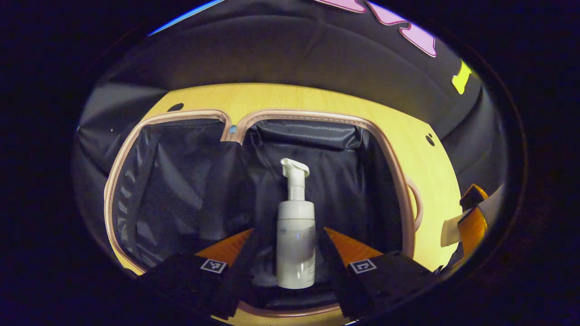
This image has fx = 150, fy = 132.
the white pump bottle at (296, 244) ↔ the wooden table at (281, 97) distance: 35.7 cm
3D dist the pink-rimmed suitcase at (317, 115) to the spot at (228, 103): 23.1 cm
the spot at (304, 78) distance from the spot at (183, 224): 43.5 cm
far object the wooden table at (281, 97) vs the pink-rimmed suitcase at (317, 115): The wooden table
camera-nearest of the spot at (258, 103) and the spot at (183, 224): The spot at (183, 224)
the white pump bottle at (296, 244) camera distance: 12.8 cm
measured depth of the spot at (344, 87): 35.6 cm
the spot at (304, 78) depth estimate: 33.2 cm
